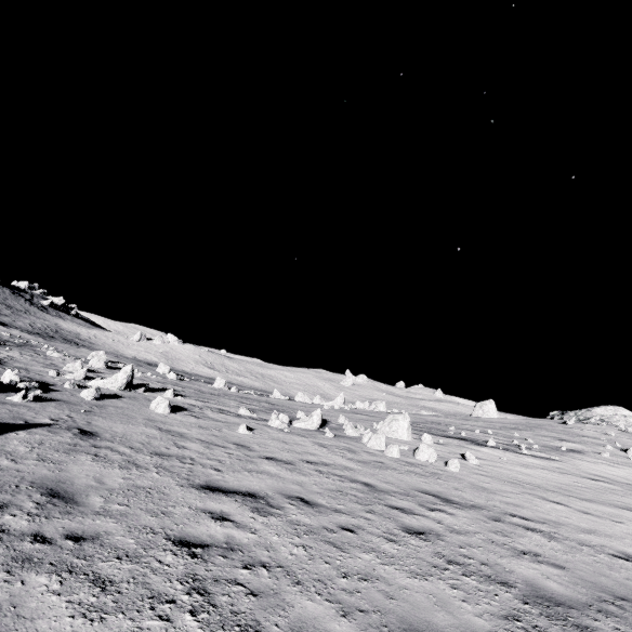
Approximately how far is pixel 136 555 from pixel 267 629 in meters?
1.83

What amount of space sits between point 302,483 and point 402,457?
6028 millimetres

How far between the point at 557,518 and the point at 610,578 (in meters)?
3.00

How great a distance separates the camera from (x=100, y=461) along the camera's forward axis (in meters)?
6.95

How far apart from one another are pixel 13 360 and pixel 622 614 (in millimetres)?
26117

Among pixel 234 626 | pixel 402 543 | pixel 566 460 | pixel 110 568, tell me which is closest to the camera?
pixel 234 626

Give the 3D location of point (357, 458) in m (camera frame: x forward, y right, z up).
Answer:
(11.71, 1.39, -4.83)

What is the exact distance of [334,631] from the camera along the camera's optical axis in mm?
3619

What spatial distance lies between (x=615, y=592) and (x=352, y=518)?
4338 millimetres

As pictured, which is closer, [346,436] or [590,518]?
[590,518]

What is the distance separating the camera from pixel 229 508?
19.9 feet

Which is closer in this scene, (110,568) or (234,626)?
(234,626)

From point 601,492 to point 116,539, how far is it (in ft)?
52.0

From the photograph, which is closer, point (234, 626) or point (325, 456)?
point (234, 626)

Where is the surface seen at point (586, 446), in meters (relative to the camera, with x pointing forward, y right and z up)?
(22.97, 17.57, -8.57)

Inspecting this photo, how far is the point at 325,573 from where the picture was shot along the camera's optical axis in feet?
15.3

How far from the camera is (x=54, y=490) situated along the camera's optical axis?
17.4 ft

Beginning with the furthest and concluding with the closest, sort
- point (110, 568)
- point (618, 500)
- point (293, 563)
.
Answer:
point (618, 500), point (293, 563), point (110, 568)

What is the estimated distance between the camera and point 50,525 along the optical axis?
14.3ft

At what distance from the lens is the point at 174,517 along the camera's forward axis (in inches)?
208

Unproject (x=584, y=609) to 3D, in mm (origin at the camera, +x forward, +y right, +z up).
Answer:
(5069, 3856, -4237)

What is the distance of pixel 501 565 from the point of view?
19.5 ft

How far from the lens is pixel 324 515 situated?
653 cm
